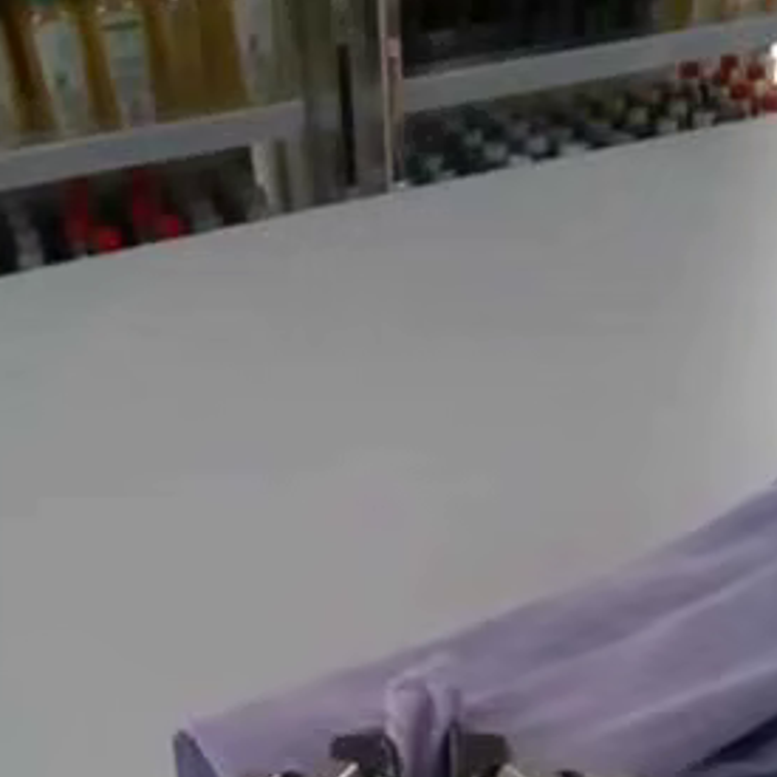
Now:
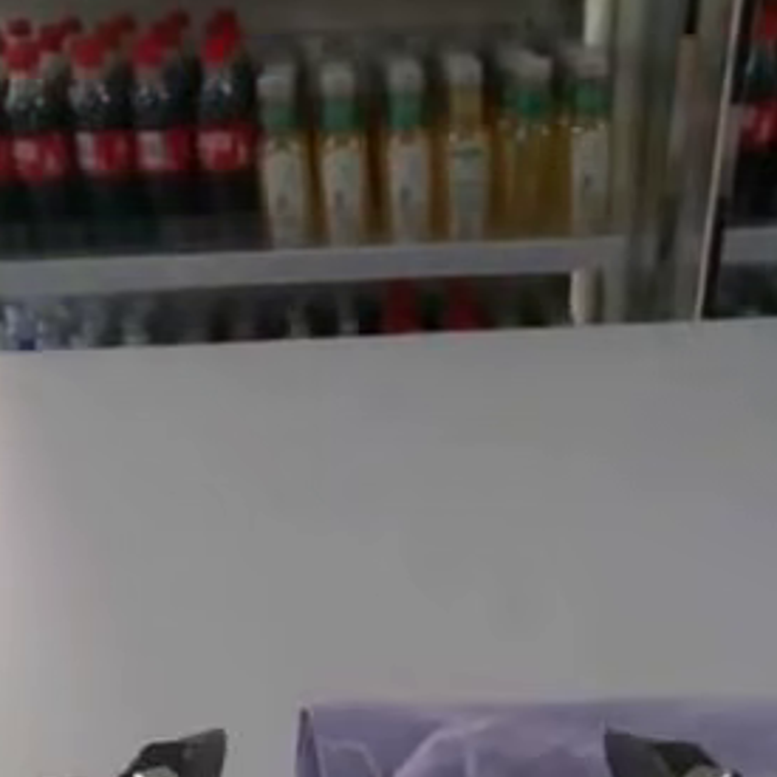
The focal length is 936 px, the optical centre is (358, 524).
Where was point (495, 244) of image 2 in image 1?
[171, 125]
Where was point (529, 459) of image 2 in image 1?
[307, 372]
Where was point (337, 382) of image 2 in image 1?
[68, 322]
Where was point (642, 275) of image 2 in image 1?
[325, 137]
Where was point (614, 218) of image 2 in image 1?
[285, 80]
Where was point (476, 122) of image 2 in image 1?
out of view
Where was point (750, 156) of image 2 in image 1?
[410, 1]
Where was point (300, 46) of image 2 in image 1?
out of view
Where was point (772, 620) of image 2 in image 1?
[592, 495]
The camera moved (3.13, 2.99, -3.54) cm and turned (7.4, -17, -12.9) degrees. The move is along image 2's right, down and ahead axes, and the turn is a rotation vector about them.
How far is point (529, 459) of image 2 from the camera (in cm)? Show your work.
Match in image 1: (307, 372)
Lens distortion: small
Corrected for the turn = (307, 372) rotated by (-7.4, 17, 12.9) degrees = (609, 515)
Disparity in x = 609 − 529 = 80 px
Pixels from centre = 609 − 358 = 251 px
Depth = (focal length × move right − pixels from centre × move ahead) / disparity = (936 × 3.13 − 251 × (-3.54)) / 80 = (2929.68 − (-888.54)) / 80 = 3818.22 / 80 = 47.7 cm
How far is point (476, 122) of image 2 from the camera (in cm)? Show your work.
Match in image 1: out of view, so can't triangulate
Depth by eye ≈ 107.6 cm
